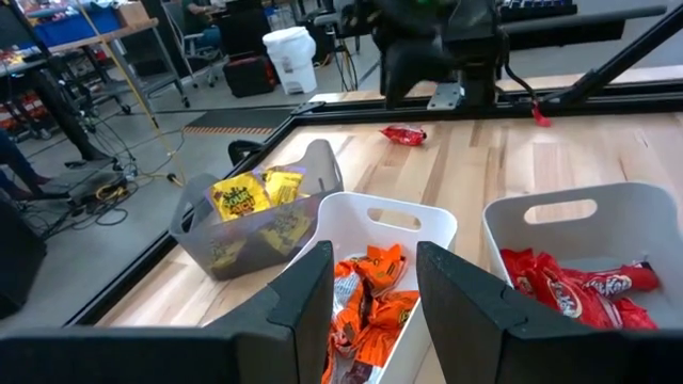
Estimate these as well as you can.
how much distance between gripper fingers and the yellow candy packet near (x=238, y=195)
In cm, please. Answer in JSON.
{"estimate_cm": 34.0}
